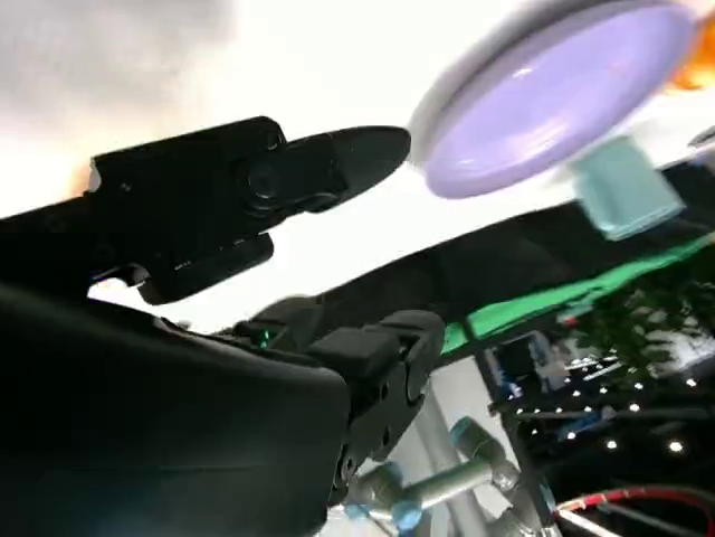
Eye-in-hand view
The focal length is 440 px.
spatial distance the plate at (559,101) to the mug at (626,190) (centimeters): 18
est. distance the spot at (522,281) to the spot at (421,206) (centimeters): 55
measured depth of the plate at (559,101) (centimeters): 34
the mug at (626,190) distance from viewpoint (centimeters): 47
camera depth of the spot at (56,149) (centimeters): 21
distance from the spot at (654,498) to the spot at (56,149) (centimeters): 560
